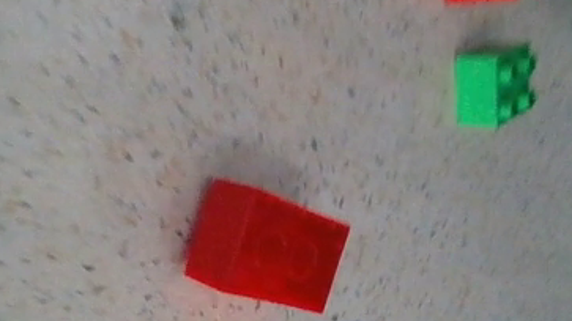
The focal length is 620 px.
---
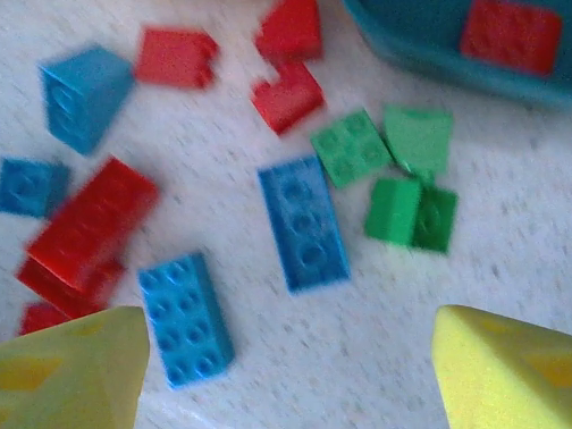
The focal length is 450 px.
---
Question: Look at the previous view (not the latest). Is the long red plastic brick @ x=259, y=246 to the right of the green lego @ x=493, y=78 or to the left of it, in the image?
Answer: Left.

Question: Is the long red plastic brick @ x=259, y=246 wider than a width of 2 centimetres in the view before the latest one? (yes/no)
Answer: Yes.

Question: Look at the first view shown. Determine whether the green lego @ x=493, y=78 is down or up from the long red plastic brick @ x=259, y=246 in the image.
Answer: Up.

